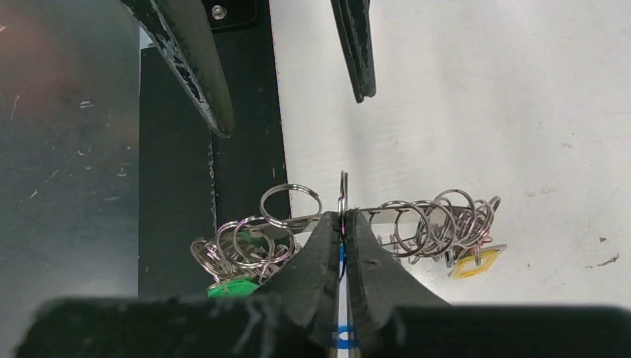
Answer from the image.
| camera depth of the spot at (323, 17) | 0.397 meters. |
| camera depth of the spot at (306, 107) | 0.374 meters. |
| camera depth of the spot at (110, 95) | 0.406 meters. |
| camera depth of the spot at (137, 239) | 0.363 meters. |
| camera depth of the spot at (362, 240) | 0.113 meters. |
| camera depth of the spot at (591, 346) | 0.030 meters. |
